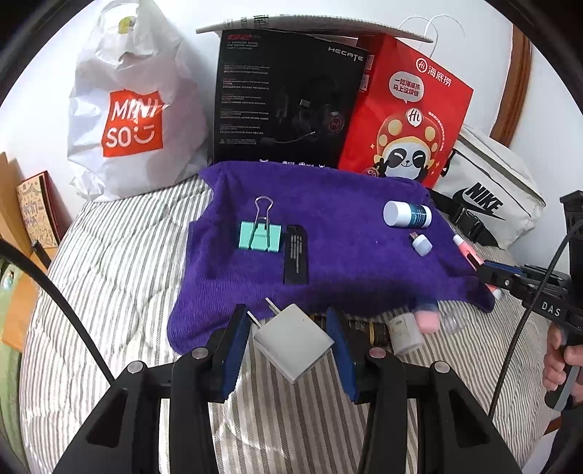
How far is the spot at (322, 336) from where the picture was taken? Round it.
10 cm
Please tell me the depth of the grey wall charger at (294, 338) as seen from the camera. Round it.
10 cm
How far away does the green binder clip at (260, 236) sit from the point where this was shot? Round it.
23 cm
The purple towel at (327, 218) closer than the spot at (463, 234)?
Yep
Tell me the distance from the camera to the flat black stick at (296, 254). Round it.
22 cm
Estimate the true distance between the purple towel at (327, 218) and the white-and-blue bottle at (406, 214). Round it.
11 cm
Estimate, in the real 3D scene, the distance from the spot at (322, 336) to the spot at (216, 237). Round it.
13 cm
